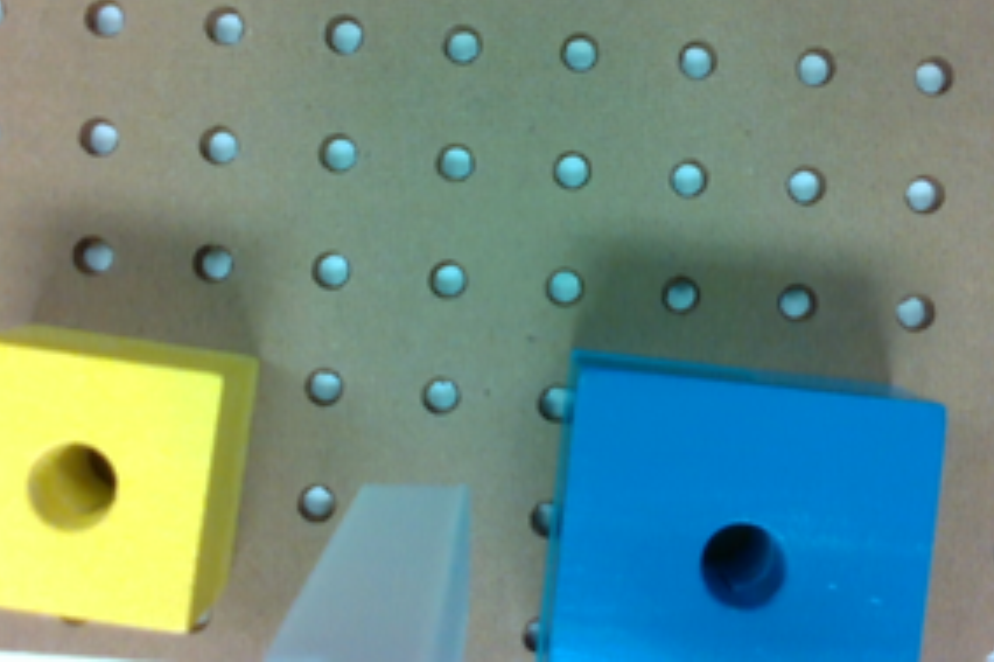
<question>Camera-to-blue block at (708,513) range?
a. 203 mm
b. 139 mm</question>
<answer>a</answer>
